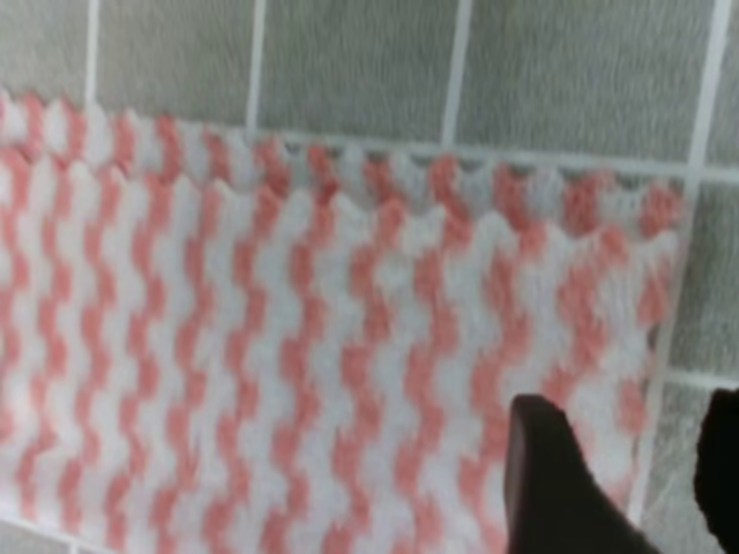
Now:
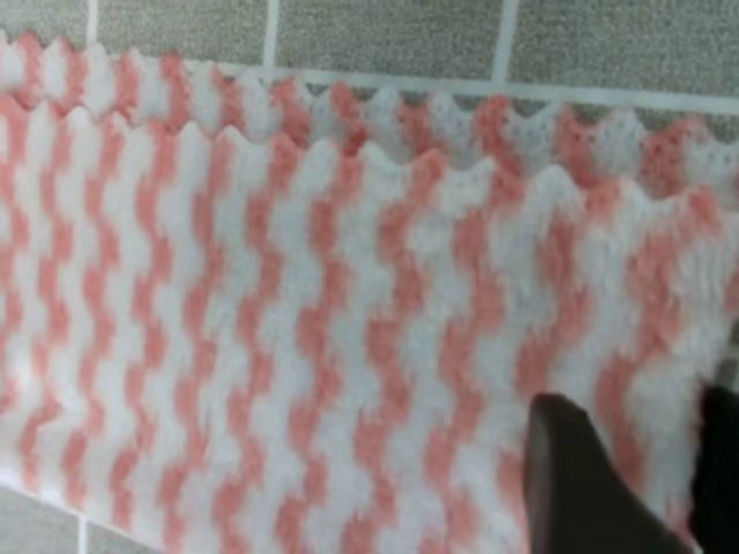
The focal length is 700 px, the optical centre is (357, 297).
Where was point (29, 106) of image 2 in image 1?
[31, 159]
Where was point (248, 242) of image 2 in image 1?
[234, 280]
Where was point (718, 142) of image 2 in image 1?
[624, 191]
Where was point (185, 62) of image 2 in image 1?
[177, 123]
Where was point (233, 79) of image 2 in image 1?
[220, 138]
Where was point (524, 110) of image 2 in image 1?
[468, 167]
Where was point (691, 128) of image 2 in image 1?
[601, 180]
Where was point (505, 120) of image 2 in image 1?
[453, 175]
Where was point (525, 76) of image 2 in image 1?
[469, 140]
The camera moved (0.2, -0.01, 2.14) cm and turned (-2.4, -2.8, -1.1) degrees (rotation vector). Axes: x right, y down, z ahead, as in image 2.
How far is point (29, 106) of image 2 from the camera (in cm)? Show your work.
In image 1: (31, 159)
Lens distortion: small
Corrected for the turn = (31, 159) rotated by (2.4, 2.8, 1.1) degrees = (72, 126)
Shift in x = 72 - 29 = 43 px
Pixels from centre = 72 - 357 = -285 px
Depth = (focal length * move right - pixels from centre * move ahead) / shift = (700 * 0.2 - (-285) * 2.14) / 43 = (140 - (-609.9)) / 43 = 749.9 / 43 = 17.4 cm
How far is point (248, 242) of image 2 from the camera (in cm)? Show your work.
In image 1: (234, 280)
Lens distortion: small
Corrected for the turn = (234, 280) rotated by (2.4, 2.8, 1.1) degrees = (269, 249)
Shift in x = 269 - 248 = 21 px
Pixels from centre = 269 - 357 = -88 px
Depth = (focal length * move right - pixels from centre * move ahead) / shift = (700 * 0.2 - (-88) * 2.14) / 21 = (140 - (-188.32)) / 21 = 328.32 / 21 = 15.6 cm
